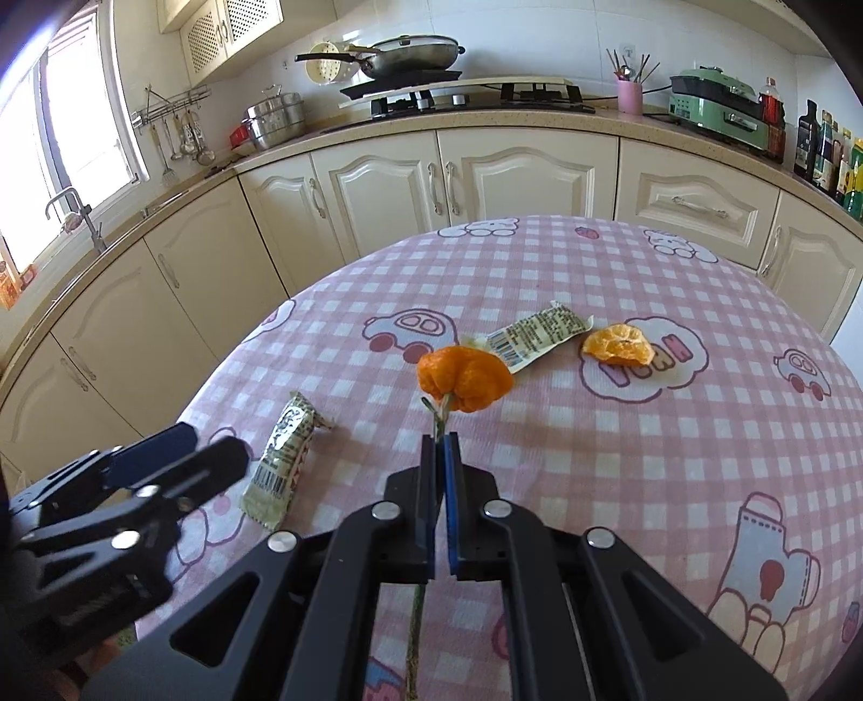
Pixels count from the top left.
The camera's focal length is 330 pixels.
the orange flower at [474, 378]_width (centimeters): 3.3
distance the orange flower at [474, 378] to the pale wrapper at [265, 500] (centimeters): 11.6
